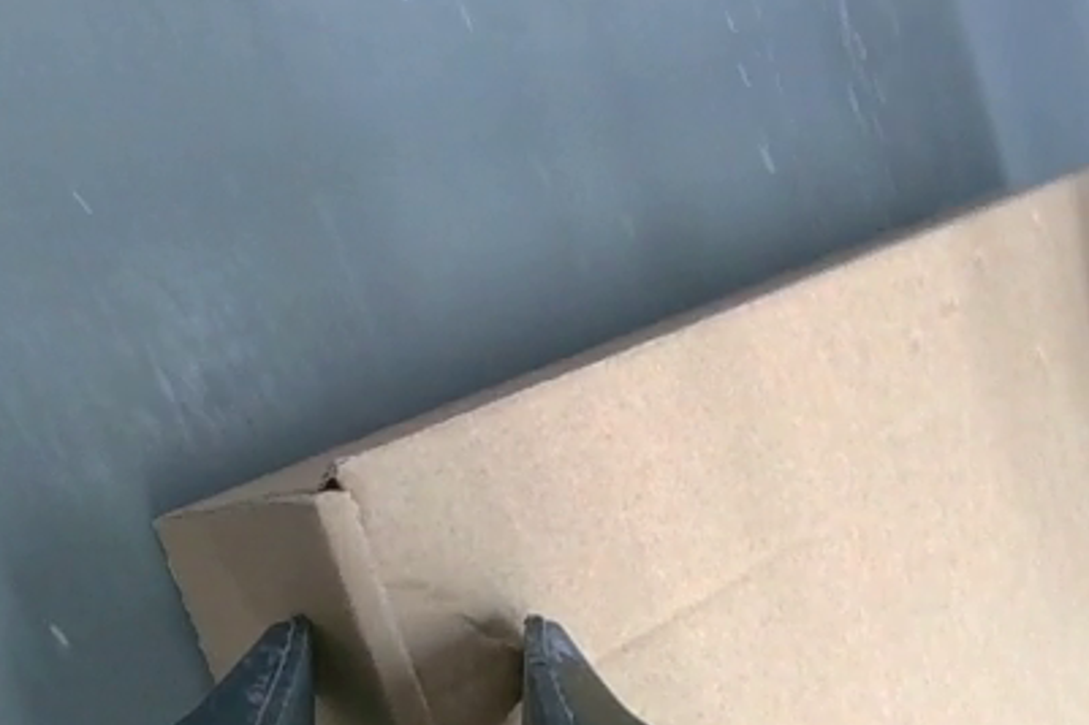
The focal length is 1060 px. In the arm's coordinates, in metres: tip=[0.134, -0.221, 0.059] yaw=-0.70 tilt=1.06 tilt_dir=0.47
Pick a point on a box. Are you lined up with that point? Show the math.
Box: at (837, 522)
Going straight down, the gripper lands at: (420, 648)
Error right in the picture: about 0.082 m
Error up in the picture: about 0.019 m
Picture right, in the arm's axes = (cos(yaw), sin(yaw)) = (cos(-0.70), sin(-0.70)) = (0.765, -0.644)
Picture up, in the arm's axes = (-sin(yaw), cos(yaw)) = (0.644, 0.765)
Move = error right * picture right + error up * picture up = 0.082 * (0.765, -0.644) + 0.019 * (0.644, 0.765) = (0.075, -0.038) m
Target = tip + move = (0.134, -0.221) + (0.075, -0.038) = (0.209, -0.259) m
Distance to move = sqrt(0.075^2 + (-0.038)^2) = 0.084 m
Lined up (within 0.02 m)? 0.084 >= 0.02, so no
